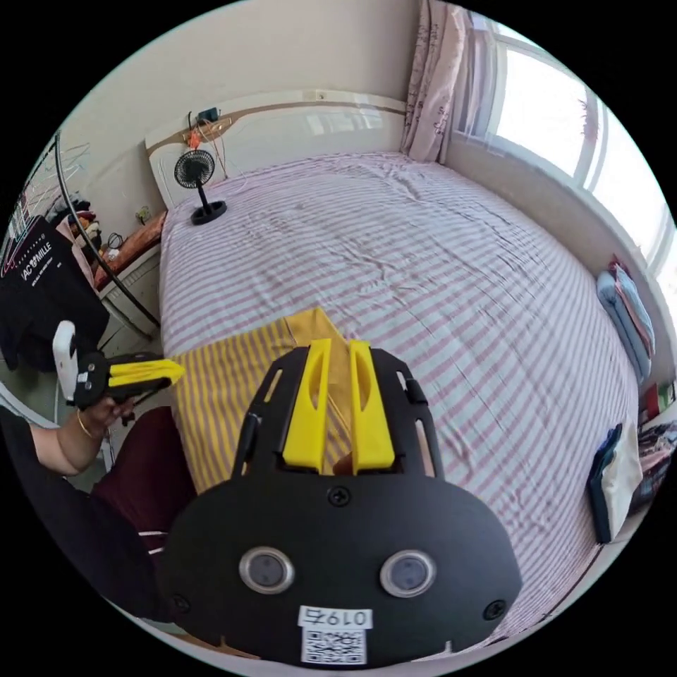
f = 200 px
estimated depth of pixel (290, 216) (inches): 33.1
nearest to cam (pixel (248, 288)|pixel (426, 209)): pixel (248, 288)
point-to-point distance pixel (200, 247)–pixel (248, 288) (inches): 18.9
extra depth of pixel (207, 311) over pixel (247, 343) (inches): 3.8
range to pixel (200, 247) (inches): 29.2
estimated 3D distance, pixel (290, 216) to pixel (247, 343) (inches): 28.8
